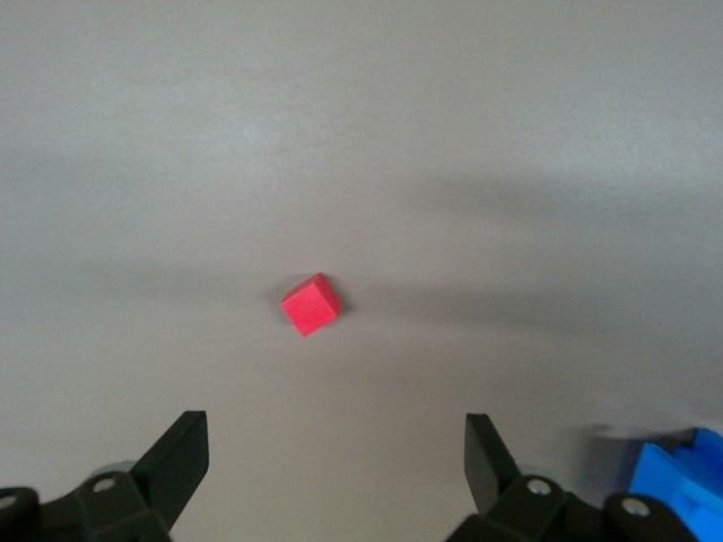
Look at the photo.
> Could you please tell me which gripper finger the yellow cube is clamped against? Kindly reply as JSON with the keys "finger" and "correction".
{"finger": null, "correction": "The cube is red, not yellow, and it is resting on the surface rather than clamped against a finger."}
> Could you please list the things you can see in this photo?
A small cube, a blue object at the lower right edge and two black gripper fingers are in view on or above a plain grey surface.
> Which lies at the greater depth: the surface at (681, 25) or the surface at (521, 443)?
the surface at (521, 443)
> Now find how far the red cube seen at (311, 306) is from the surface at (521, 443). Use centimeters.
23 cm
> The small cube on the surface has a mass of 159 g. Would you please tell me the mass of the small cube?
159 g
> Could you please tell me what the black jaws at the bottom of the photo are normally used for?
They are normally used for grasping and holding objects so they can be picked up and moved.
